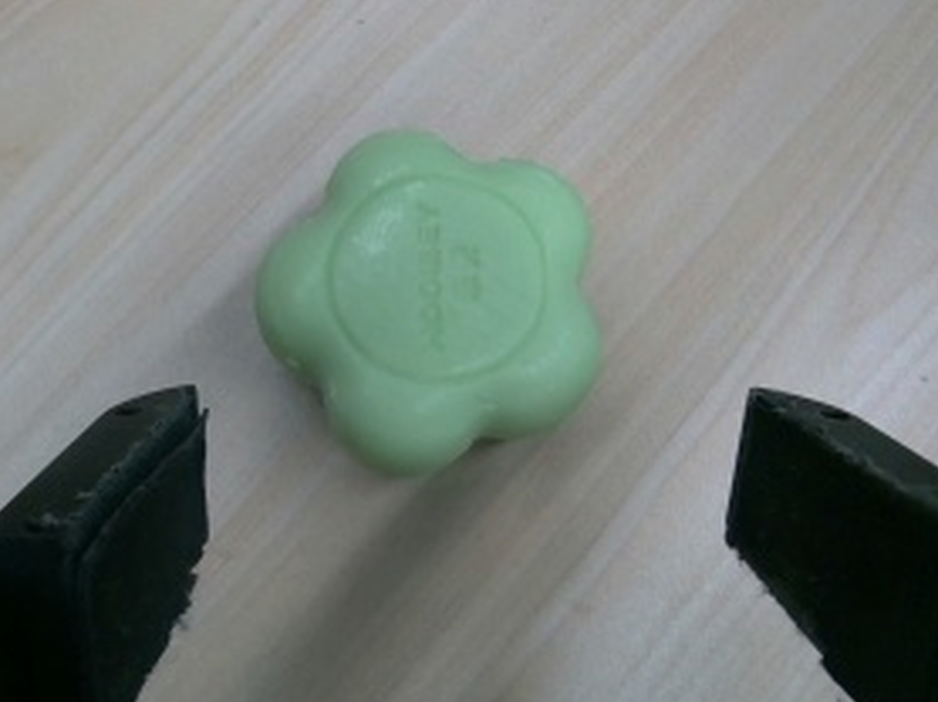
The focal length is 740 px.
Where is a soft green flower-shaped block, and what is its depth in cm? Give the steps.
Pixel: (423, 308)
Edges: (327, 184), (561, 418)
Size in pixels = √((561 − 327)² + (418 − 184)²) = 331 px
Actual size ≈ 6.0 cm
Distance = focal length × actual size / size in pixels = 740 × 6.0 / 331 = 13.4 cm
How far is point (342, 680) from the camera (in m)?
0.149
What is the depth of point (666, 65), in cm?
17.6
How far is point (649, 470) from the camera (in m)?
0.157
